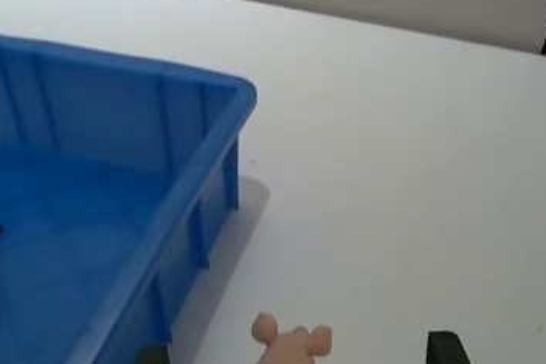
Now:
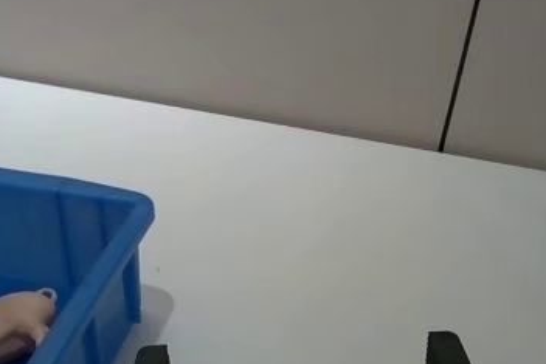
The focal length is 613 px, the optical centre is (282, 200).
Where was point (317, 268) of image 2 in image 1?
[413, 168]
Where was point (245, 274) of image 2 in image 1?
[341, 171]
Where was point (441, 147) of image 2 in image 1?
[544, 50]
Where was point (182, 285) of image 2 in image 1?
[277, 178]
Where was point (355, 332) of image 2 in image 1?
[454, 231]
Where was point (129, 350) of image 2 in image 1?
[227, 237]
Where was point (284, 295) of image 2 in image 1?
[380, 192]
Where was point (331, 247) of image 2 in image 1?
[428, 147]
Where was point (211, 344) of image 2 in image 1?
[308, 235]
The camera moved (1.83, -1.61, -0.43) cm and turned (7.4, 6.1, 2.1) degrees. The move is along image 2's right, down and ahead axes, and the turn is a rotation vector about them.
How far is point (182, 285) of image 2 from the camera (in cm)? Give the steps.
Same point in image 1: (277, 178)
Lens distortion: small
With the camera's turn undone = (277, 178) rotated by (-7.4, -6.1, -2.1) degrees = (212, 259)
Disparity in x = 212 - 182 = 30 px
Pixels from centre = 212 - 282 = -70 px
Depth = (focal length * move right - pixels from centre * move ahead) / disparity = (613 * 1.83 - (-70) * (-0.43)) / 30 = (1121.79 - 30.1) / 30 = 1091.69 / 30 = 36.4 cm
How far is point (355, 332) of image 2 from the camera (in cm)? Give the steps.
Same point in image 1: (454, 231)
Lens distortion: small
With the camera's turn undone = (454, 231) rotated by (-7.4, -6.1, -2.1) degrees = (390, 305)
Disparity in x = 390 - 355 = 35 px
Pixels from centre = 390 - 282 = 108 px
Depth = (focal length * move right - pixels from centre * move ahead) / disparity = (613 * 1.83 - 108 * (-0.43)) / 35 = (1121.79 - (-46.44)) / 35 = 1168.23 / 35 = 33.4 cm
